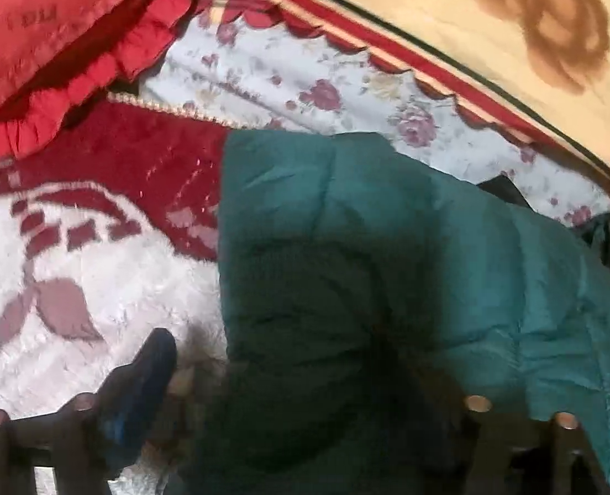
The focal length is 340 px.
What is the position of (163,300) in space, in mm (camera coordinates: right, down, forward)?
(-66, 25, 149)

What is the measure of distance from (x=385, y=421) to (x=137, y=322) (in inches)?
4.45

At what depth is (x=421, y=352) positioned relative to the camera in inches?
3.94

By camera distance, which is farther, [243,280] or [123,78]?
[123,78]

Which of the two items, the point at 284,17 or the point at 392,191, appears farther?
the point at 284,17

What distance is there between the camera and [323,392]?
0.10 metres

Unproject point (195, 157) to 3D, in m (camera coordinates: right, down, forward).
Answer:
(-0.077, -0.064, 0.228)

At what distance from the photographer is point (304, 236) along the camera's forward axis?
0.381 feet

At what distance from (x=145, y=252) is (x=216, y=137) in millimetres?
111

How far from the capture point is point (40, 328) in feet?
0.43

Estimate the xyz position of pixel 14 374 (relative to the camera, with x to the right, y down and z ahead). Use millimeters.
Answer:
(-140, 62, 113)

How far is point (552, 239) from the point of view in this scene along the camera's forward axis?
13.2 cm

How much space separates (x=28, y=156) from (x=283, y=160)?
230mm

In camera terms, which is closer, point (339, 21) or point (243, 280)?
point (243, 280)

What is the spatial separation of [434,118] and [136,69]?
24.1cm

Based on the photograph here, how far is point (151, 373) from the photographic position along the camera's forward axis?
87 mm

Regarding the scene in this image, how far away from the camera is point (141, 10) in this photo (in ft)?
0.67

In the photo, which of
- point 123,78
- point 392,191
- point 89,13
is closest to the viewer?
point 392,191

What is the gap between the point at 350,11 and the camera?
0.666ft

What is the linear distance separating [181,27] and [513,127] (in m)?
0.27

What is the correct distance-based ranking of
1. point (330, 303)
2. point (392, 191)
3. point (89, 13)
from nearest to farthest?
point (330, 303) < point (392, 191) < point (89, 13)

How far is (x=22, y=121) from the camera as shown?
0.20m

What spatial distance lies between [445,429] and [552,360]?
68mm
